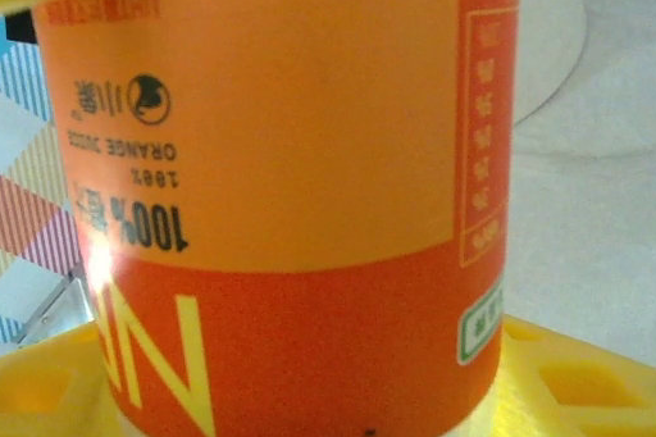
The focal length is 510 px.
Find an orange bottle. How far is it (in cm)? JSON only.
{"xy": [276, 40], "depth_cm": 4.8}
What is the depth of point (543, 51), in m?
0.378
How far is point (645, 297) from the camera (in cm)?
29.9
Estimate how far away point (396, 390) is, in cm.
5.9
